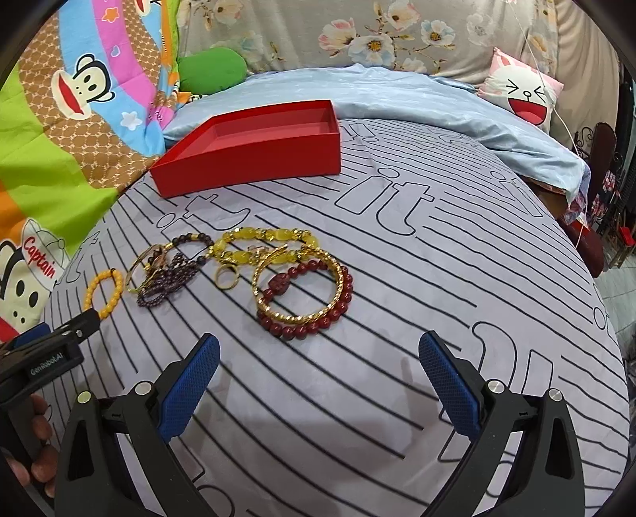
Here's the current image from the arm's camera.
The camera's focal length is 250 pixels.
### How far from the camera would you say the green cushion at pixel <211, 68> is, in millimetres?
That's 734 mm.

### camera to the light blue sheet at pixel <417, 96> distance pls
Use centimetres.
That's 52.0 cm.

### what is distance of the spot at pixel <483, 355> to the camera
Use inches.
Depth: 4.9 in.

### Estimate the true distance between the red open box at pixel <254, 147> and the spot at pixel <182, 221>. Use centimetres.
I'd say 11.2 cm.

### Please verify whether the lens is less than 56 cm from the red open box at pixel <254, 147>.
yes

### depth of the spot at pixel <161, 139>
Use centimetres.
About 42.2 cm from the camera.

